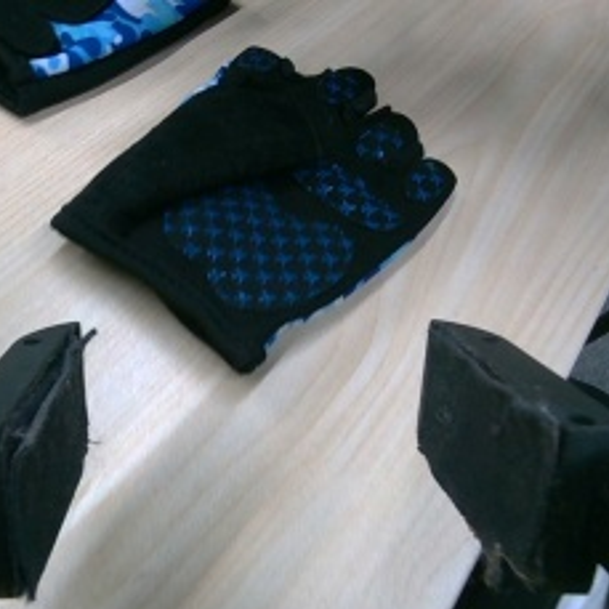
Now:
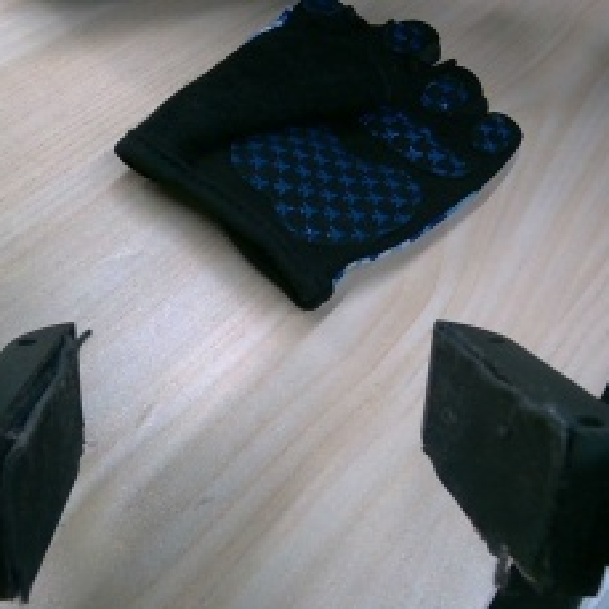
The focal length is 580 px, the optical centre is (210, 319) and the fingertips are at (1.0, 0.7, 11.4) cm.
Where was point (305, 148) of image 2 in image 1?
[239, 210]
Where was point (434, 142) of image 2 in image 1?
[368, 194]
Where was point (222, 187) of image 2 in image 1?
[154, 259]
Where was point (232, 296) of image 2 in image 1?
[170, 364]
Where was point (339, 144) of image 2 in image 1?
[273, 202]
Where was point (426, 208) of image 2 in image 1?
[358, 264]
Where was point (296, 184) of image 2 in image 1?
[228, 249]
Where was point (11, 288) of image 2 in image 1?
out of view
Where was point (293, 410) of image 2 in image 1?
[230, 477]
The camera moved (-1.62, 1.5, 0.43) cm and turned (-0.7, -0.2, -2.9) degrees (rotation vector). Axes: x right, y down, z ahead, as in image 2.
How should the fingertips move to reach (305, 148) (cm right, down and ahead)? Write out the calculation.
In image 1: (239, 210)
Lens distortion: small
Without the rotation = (239, 210) rotated by (0.7, 0.2, 2.9) degrees = (247, 204)
Shift in x = 247 - 305 = -58 px
Pixels from centre = 247 - 210 = 37 px
Depth = (focal length * move right - pixels from centre * move ahead) / shift = (580 * (-1.62) - 37 * 0.43) / (-58) = (-939.6 - 15.91) / (-58) = -955.51 / (-58) = 16.5 cm
Right of the camera = (x - centre x) * depth / focal length = (305 - 210) * 16.5 / 580 = 2.7 cm
Down from the camera = (y - centre y) * depth / focal length = (148 - 319) * 16.5 / 580 = -4.9 cm
From the fingertips = (right, down, depth) - fingertips = (2.7, -4.9, 16.5) - (1.0, 0.7, 11.4) = (1.7, -5.6, 5.1) cm
Between the fingers? no
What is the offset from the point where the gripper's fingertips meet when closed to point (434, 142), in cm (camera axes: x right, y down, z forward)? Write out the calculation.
In image 1: (368, 194)
Lens distortion: small
Without the rotation = (368, 194) rotated by (0.7, 0.2, 2.9) degrees = (377, 195)
Shift in x = 377 - 434 = -57 px
Pixels from centre = 377 - 210 = 167 px
Depth = (focal length * move right - pixels from centre * move ahead) / shift = (580 * (-1.62) - 167 * 0.43) / (-57) = (-939.6 - 71.81) / (-57) = -1011.41 / (-57) = 17.7 cm
Right of the camera = (x - centre x) * depth / focal length = (434 - 210) * 17.7 / 580 = 6.8 cm
Down from the camera = (y - centre y) * depth / focal length = (142 - 319) * 17.7 / 580 = -5.4 cm
From the fingertips = (right, down, depth) - fingertips = (6.8, -5.4, 17.7) - (1.0, 0.7, 11.4) = (5.8, -6.1, 6.3) cm
Between the fingers? no
